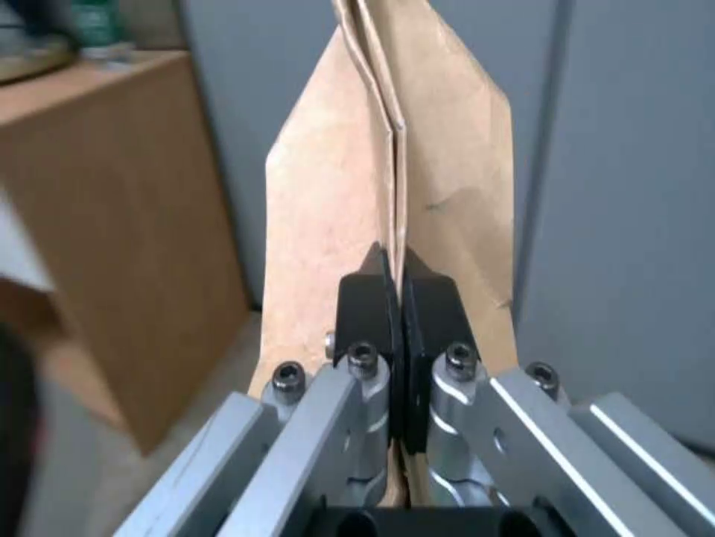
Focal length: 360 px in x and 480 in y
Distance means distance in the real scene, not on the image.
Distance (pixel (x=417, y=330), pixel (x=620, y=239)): 0.41 metres
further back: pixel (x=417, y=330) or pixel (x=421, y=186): pixel (x=421, y=186)
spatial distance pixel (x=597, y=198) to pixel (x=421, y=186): 0.34 metres
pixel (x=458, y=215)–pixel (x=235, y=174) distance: 0.53 metres
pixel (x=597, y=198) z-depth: 0.39 metres
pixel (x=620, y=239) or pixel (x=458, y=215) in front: pixel (x=458, y=215)
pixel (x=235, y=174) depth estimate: 0.61 metres
